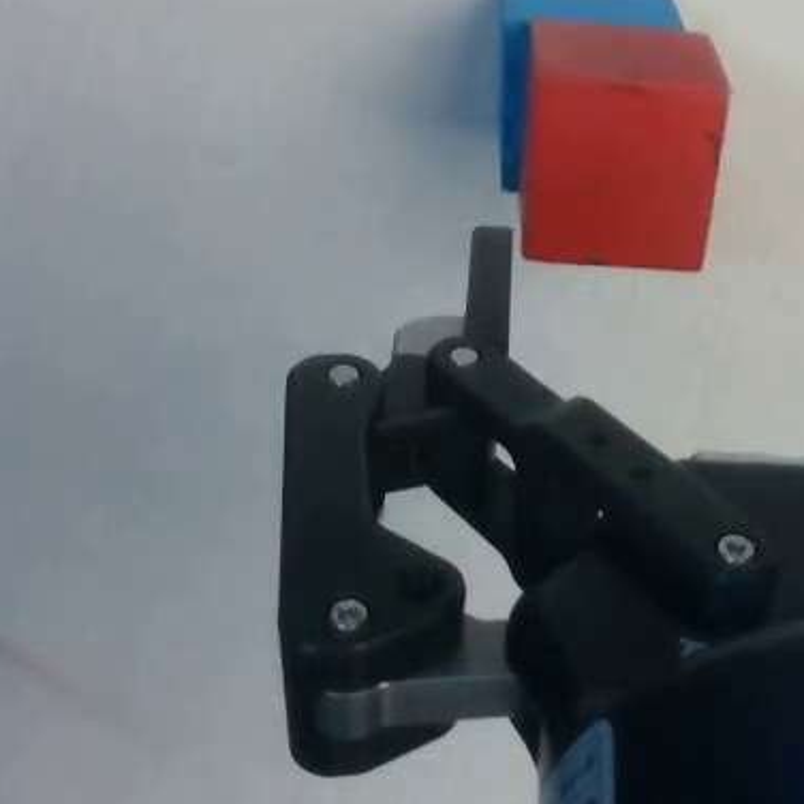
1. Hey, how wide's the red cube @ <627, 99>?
4.9 cm
